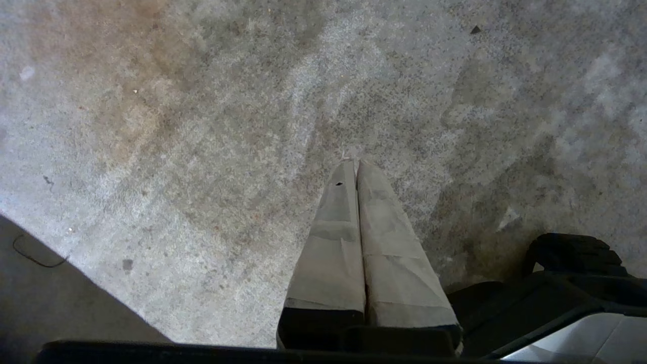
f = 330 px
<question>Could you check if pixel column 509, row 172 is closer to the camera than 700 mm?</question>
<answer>Yes</answer>
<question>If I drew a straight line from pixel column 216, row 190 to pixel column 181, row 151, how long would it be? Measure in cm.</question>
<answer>It's about 8.2 cm.</answer>
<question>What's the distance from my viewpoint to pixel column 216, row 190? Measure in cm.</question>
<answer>Approximately 53.6 cm.</answer>
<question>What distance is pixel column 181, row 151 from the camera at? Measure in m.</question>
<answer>I'd estimate 0.524 m.</answer>
